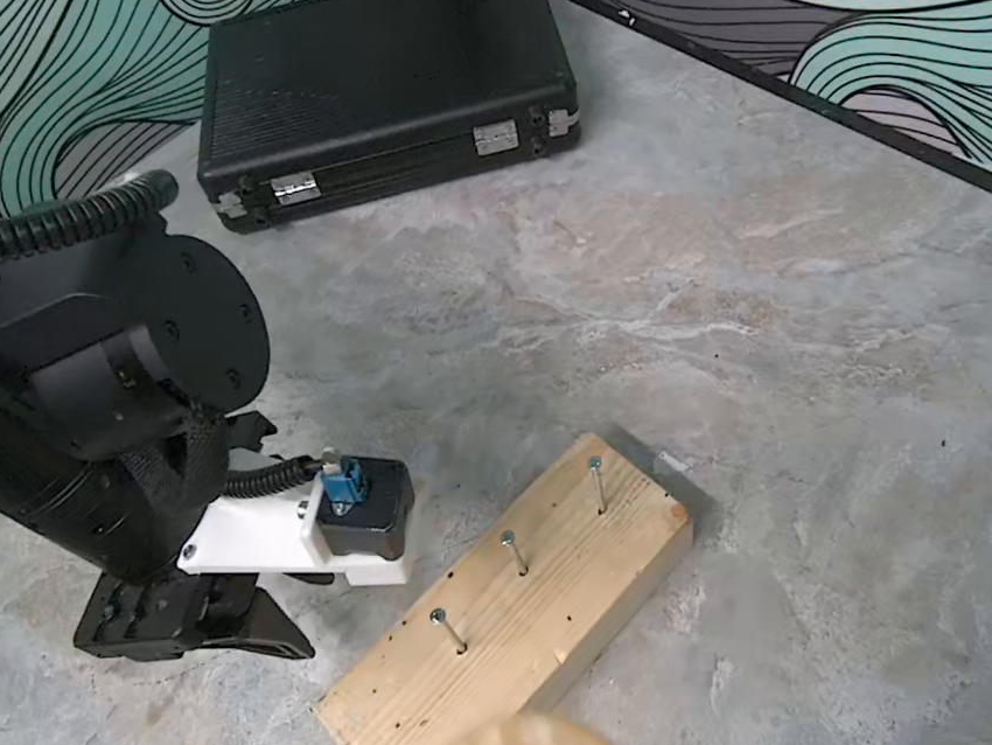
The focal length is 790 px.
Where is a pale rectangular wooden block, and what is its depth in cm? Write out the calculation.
Position in the image: (535, 622)
Edges: (448, 571), (566, 690)
Size in the image = √((566 − 448)² + (690 − 571)²) = 168 px
Actual size ≈ 8.4 cm
Distance from the camera = focal length × actual size ÷ size in the image = 790 × 8.4 ÷ 168 = 39.5 cm
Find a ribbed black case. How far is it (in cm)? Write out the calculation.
Position in the image: (403, 83)
Edges: (201, 134), (560, 41)
Size in the image = √((560 − 201)² + (134 − 41)²) = 371 px
Actual size ≈ 29.6 cm
Distance from the camera = focal length × actual size ÷ size in the image = 790 × 29.6 ÷ 371 = 63.0 cm
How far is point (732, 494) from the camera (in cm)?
47.2
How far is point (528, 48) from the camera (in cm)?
64.0
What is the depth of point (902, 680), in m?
0.405
